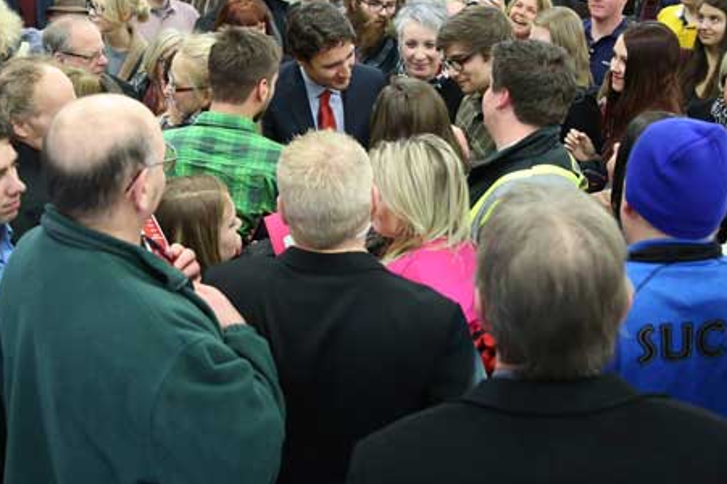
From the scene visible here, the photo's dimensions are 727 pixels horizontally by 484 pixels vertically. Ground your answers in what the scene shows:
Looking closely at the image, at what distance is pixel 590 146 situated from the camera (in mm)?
4492

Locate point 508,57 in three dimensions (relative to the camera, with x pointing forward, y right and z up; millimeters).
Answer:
(3377, 498, 633)

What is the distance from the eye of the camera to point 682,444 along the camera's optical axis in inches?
58.7

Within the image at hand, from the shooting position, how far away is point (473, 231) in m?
2.98

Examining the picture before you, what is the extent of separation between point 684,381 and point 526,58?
4.94 feet

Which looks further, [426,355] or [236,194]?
[236,194]

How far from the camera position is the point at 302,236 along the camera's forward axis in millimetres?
2150

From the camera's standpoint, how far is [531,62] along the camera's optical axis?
132 inches

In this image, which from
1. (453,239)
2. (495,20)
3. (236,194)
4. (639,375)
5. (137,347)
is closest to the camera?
(137,347)

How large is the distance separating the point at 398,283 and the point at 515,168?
1267mm

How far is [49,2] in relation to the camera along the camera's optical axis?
7837 mm

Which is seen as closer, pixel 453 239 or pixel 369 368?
pixel 369 368

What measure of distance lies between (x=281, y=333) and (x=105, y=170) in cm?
50

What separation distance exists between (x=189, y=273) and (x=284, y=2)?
17.4ft

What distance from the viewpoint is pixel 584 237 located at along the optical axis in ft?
5.11

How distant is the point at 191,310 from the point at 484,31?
2735 millimetres

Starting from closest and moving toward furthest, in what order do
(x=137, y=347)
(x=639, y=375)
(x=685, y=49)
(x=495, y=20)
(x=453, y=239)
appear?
(x=137, y=347)
(x=639, y=375)
(x=453, y=239)
(x=495, y=20)
(x=685, y=49)

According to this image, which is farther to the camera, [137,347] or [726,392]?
[726,392]

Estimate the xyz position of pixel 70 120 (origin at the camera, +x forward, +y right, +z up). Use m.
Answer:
(1.97, -0.59, 0.24)

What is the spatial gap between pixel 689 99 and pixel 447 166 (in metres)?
3.34

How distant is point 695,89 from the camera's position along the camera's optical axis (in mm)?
5616

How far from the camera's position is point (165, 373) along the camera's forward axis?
1.80 metres

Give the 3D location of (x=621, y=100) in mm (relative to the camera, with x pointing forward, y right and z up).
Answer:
(4396, 1152, 630)
